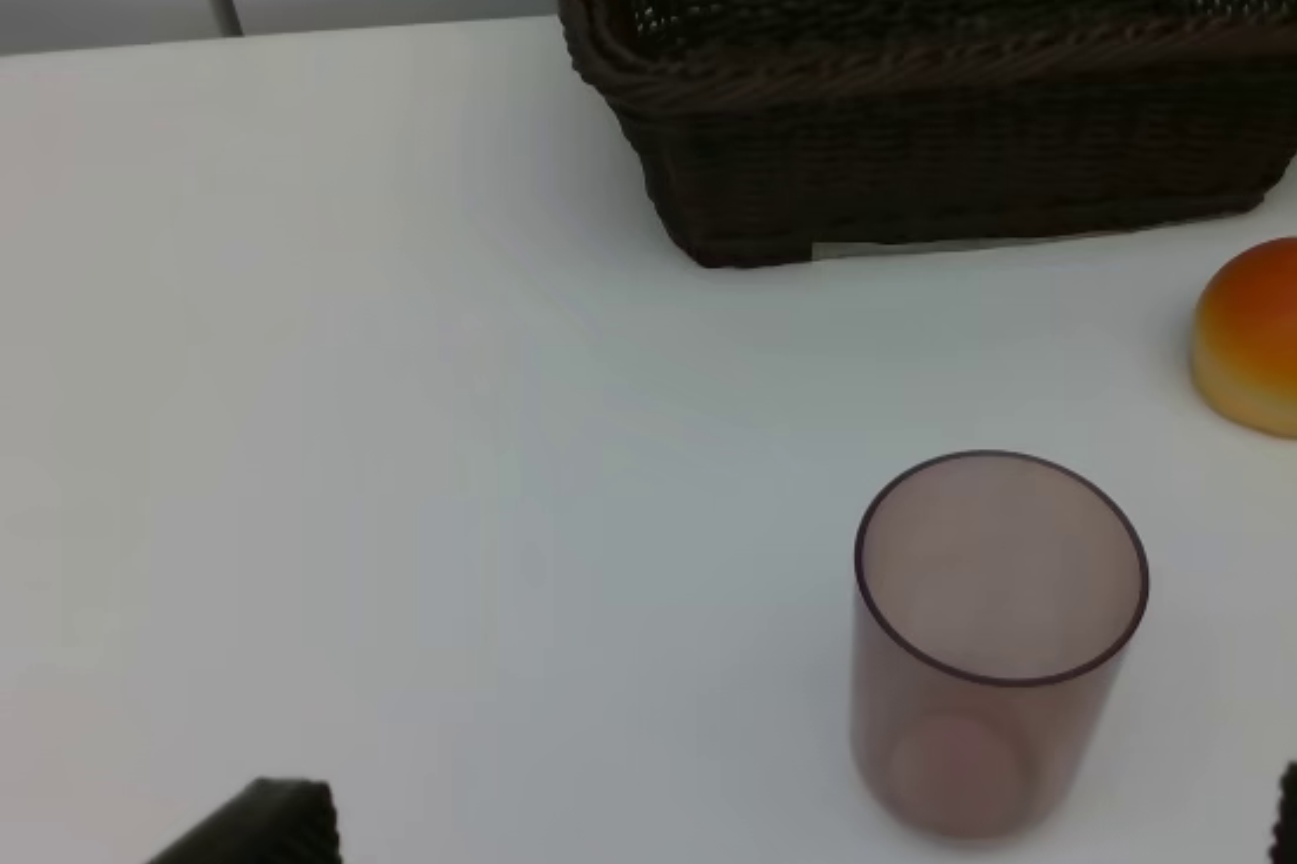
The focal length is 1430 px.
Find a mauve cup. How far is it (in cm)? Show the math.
Position in the image: (1001, 566)
Edge pixels: (997, 837), (1003, 453)
Size in pixels = √((1003 − 997)² + (837 − 453)²) = 384 px
True size ≈ 10.2 cm
Distance from the camera = focal length × true size / size in pixels = 1430 × 10.2 / 384 = 38.0 cm
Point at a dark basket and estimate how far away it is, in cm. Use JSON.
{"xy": [829, 69], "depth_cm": 45.4}
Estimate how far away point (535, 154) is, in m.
0.583
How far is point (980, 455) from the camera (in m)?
0.360
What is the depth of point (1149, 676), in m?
0.425
